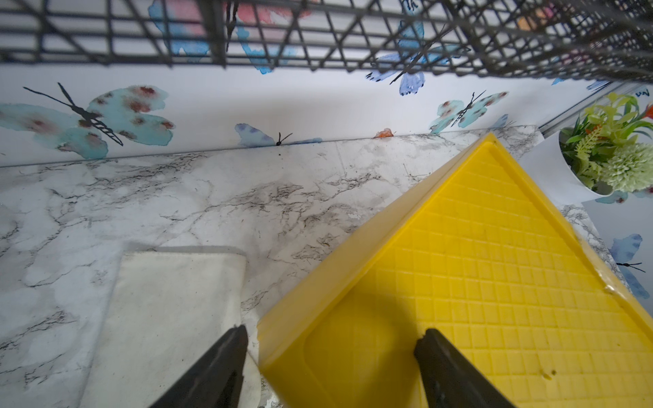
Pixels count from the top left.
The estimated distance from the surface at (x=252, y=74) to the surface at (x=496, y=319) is 27.0 cm.
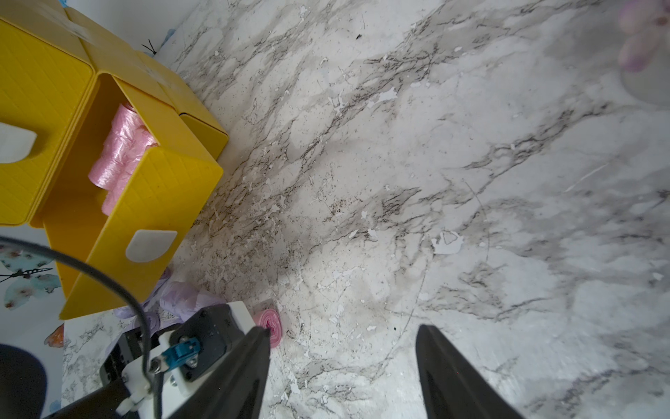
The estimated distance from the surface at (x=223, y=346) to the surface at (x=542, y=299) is 23.7 cm.
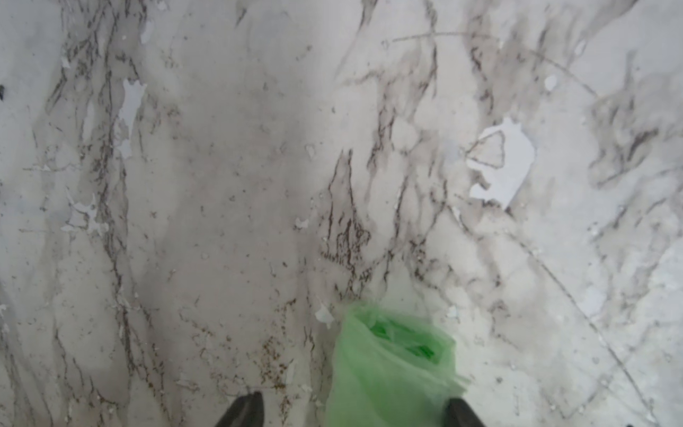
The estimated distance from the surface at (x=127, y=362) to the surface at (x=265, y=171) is 11.7 cm.
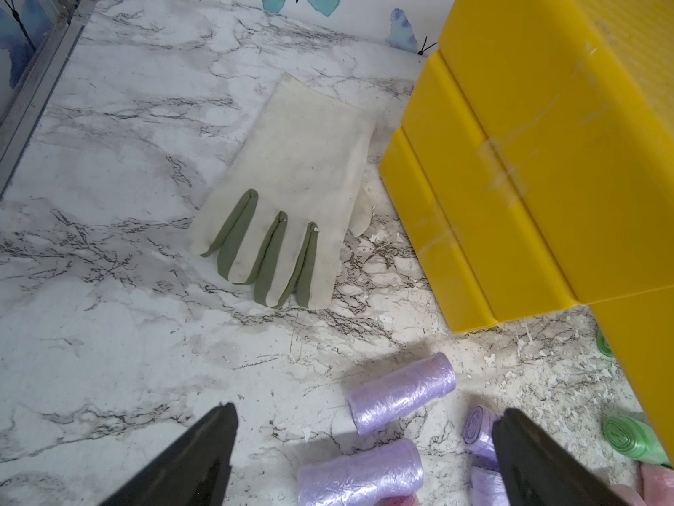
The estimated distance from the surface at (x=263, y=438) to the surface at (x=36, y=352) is 18.8 cm.
